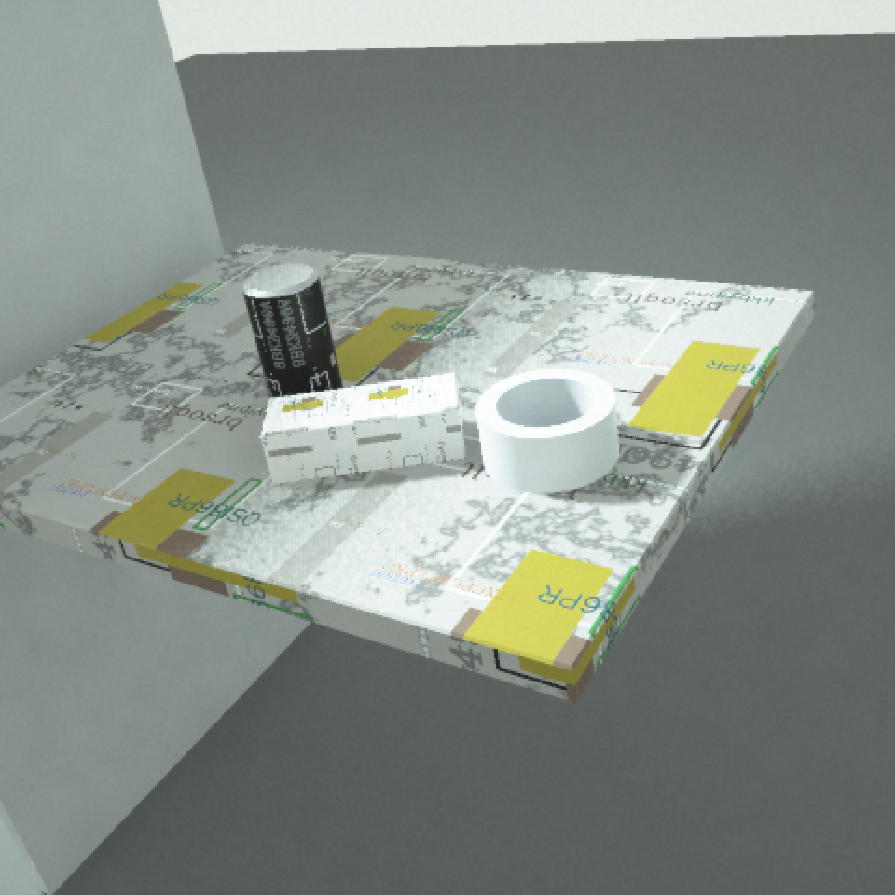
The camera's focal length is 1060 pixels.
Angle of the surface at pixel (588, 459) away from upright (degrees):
0
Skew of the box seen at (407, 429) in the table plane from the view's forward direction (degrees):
87
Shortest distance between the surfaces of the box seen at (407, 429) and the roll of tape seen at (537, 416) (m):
0.015
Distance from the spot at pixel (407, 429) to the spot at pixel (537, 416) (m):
0.108
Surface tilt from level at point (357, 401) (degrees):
0
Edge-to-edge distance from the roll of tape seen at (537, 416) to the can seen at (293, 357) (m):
0.165
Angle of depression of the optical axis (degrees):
31
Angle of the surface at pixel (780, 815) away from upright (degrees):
90
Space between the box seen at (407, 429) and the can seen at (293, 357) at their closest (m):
0.040
